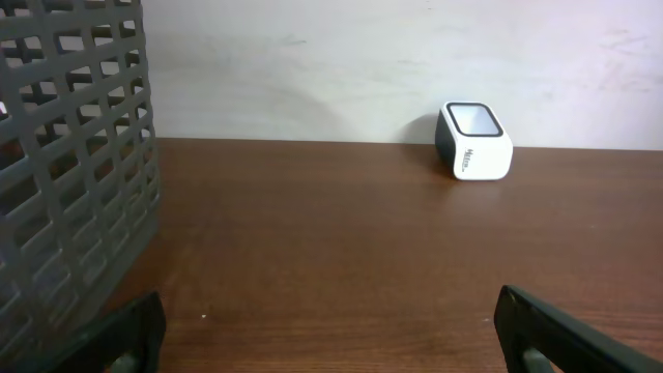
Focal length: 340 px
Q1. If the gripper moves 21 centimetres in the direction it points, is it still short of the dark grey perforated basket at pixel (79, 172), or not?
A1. no

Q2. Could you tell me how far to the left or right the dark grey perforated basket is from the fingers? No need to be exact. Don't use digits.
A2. seventeen centimetres left

